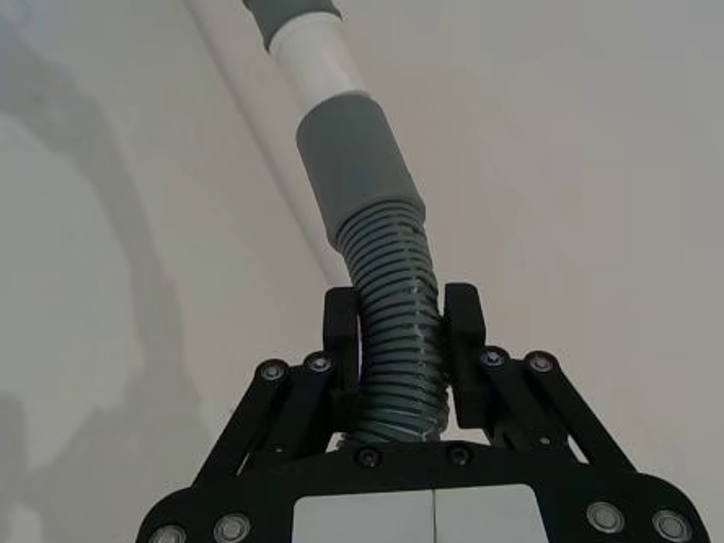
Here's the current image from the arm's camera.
In the real scene, the surface at column 622, row 206 and the surface at column 566, row 410 are separated by 12 inches, point to point.
The distance separating the surface at column 10, row 478 and the surface at column 542, row 150 is roughly 14 inches.
From the surface at column 374, row 511 to the surface at column 193, row 126 it is 16 inches.
Ranking the surface at column 622, row 206 and the surface at column 374, row 511 by depth, the farther comes out as the surface at column 622, row 206.
The surface at column 193, row 126 has a depth from the camera of 19 inches.
Weighing the surface at column 701, row 129 against the surface at column 10, row 478 for camera distance, the nearer is the surface at column 10, row 478.
